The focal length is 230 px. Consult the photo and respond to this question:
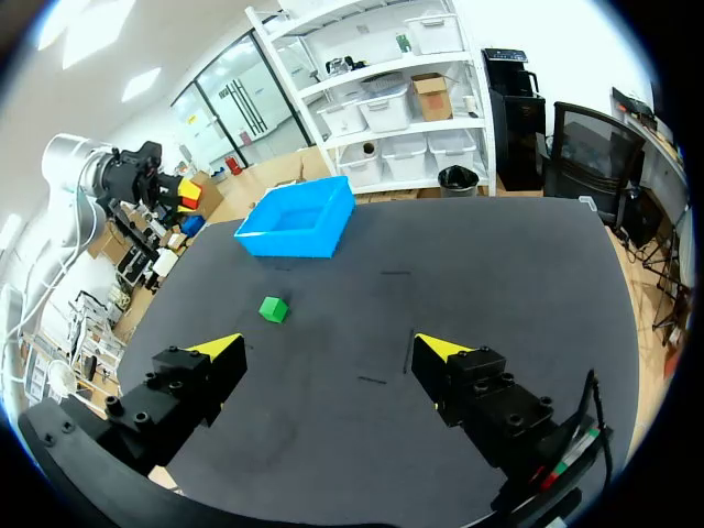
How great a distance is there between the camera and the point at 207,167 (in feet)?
13.295

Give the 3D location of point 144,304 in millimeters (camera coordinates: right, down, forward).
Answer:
(-2818, 684, 2449)

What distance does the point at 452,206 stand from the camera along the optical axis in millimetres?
386

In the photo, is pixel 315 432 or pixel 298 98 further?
pixel 298 98

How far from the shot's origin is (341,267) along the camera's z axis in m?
0.392

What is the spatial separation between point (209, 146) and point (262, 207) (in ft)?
14.609

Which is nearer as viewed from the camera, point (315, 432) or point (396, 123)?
point (315, 432)

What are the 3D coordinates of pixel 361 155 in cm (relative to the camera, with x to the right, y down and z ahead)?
(15.8, -72.0, 154.1)

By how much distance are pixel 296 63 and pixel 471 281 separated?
11.450ft

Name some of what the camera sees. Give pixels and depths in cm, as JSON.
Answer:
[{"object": "green cube", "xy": [273, 309], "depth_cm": 34.7}, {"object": "blue box", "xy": [298, 220], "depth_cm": 54.5}]

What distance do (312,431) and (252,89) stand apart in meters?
4.040

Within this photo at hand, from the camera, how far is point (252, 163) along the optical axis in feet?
12.648

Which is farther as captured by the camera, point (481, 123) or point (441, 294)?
point (481, 123)

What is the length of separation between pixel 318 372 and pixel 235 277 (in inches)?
12.36

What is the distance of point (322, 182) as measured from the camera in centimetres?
48.5

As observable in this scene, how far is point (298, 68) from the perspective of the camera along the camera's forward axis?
2394 millimetres

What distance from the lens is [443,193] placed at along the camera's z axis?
122.5 cm

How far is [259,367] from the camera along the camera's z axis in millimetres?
313
